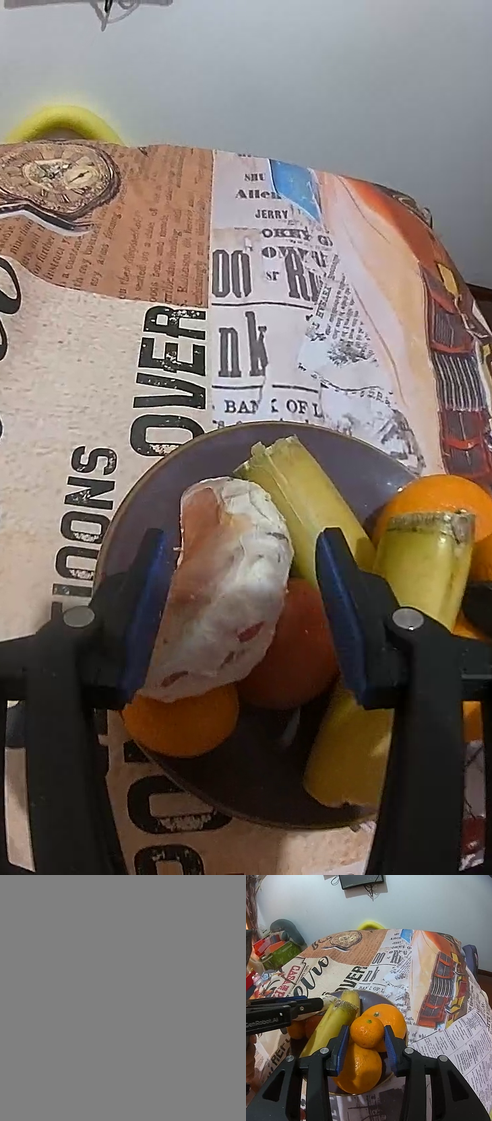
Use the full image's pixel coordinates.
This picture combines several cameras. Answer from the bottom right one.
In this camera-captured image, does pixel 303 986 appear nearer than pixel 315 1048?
No

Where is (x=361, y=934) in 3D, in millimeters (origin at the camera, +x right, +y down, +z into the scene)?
(-31, -265, 442)

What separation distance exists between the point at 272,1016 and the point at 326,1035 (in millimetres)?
63

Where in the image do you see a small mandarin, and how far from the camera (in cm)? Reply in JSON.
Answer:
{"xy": [366, 1031], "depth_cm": 10.5}

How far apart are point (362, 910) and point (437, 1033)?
3.962ft

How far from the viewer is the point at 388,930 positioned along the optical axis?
0.438m

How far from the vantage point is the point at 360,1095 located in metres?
0.114

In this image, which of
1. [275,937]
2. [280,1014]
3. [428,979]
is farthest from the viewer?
[275,937]

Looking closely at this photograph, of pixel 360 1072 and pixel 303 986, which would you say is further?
pixel 303 986

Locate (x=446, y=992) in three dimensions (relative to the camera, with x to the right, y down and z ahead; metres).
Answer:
(0.165, -0.013, 0.211)

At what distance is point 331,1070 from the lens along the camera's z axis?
0.199 feet

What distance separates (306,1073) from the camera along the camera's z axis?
0.058 meters

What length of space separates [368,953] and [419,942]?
17.4cm

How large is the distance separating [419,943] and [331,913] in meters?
1.125

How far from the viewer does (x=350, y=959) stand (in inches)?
14.19

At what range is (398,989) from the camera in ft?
0.784

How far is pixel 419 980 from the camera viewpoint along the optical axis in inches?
9.40

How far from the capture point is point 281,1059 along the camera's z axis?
14.9 centimetres
